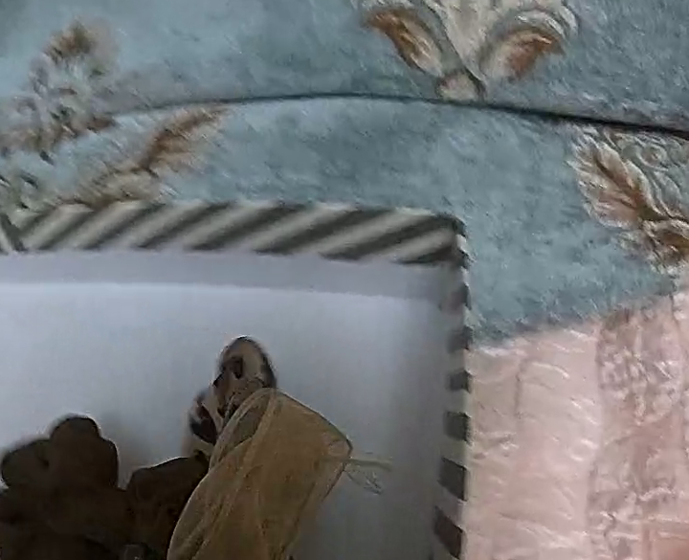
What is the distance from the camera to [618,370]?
16.8 centimetres

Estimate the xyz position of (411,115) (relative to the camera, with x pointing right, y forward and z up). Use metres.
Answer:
(0.027, 0.221, 0.064)

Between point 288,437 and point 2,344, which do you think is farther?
point 2,344

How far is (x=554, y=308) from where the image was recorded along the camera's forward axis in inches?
7.19

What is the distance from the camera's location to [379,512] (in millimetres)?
138

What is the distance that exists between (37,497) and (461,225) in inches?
5.10

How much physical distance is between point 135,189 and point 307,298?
0.288 feet

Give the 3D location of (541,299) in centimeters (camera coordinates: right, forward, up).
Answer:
(6.3, 18.3, -0.4)

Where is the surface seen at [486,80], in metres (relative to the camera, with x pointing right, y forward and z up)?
(0.056, 0.213, 0.077)

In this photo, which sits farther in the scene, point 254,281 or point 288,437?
point 254,281

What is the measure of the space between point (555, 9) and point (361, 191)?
107 millimetres

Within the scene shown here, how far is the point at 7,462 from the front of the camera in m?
0.13

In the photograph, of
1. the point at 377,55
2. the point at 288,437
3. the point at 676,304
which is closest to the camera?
the point at 288,437

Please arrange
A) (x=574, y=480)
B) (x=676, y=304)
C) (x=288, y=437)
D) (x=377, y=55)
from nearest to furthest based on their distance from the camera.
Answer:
1. (x=288, y=437)
2. (x=574, y=480)
3. (x=676, y=304)
4. (x=377, y=55)

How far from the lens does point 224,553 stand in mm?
98

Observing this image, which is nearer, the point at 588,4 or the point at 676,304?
the point at 676,304

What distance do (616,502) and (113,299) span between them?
0.559 feet

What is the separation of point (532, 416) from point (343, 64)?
140mm

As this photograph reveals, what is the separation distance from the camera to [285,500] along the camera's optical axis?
105mm

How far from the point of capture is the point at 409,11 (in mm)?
206

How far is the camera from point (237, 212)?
0.17m

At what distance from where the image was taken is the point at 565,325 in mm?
184

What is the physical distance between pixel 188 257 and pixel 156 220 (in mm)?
16
